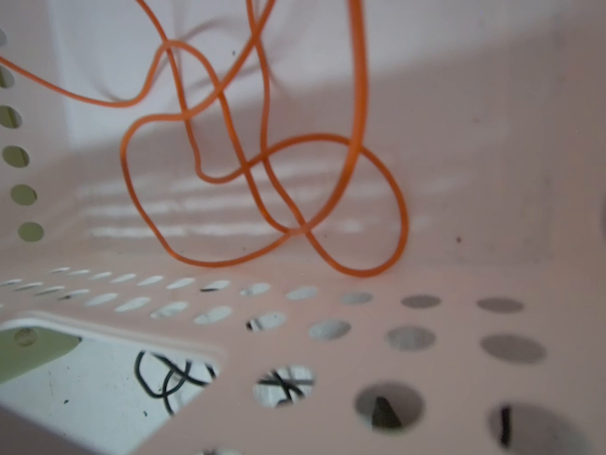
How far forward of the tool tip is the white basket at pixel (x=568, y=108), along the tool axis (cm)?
0.8cm
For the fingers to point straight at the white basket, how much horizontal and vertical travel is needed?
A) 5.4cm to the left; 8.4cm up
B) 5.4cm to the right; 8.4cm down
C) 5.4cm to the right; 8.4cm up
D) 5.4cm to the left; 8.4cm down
C
